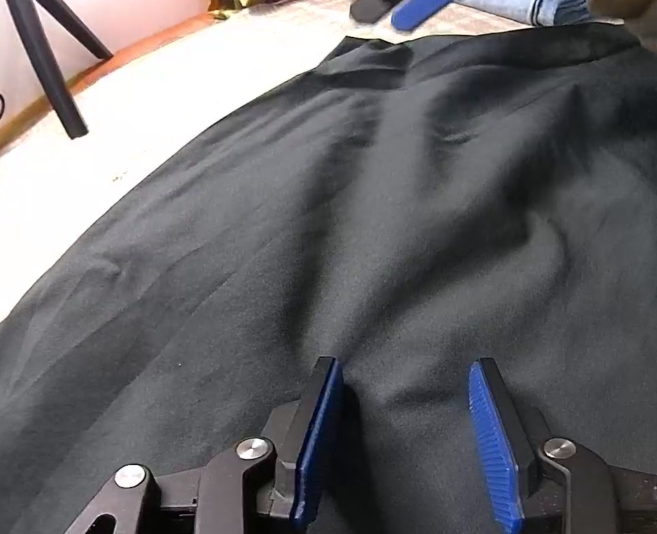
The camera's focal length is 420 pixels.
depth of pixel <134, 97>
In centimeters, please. 27.7
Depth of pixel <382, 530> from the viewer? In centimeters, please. 9.5
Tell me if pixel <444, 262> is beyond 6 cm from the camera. Yes
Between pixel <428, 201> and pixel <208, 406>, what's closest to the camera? pixel <208, 406>
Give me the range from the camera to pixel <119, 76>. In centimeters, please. 30.8
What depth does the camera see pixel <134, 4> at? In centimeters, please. 33.7
